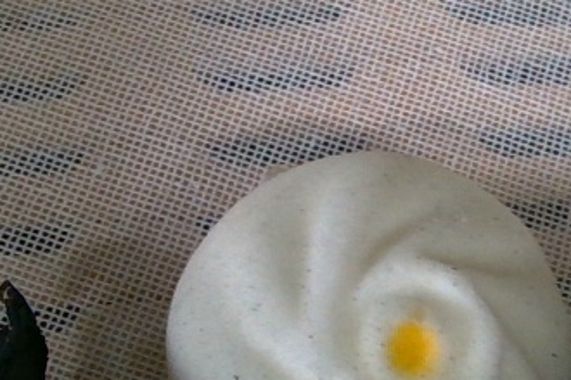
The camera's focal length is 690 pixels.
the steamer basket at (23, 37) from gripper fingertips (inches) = 3
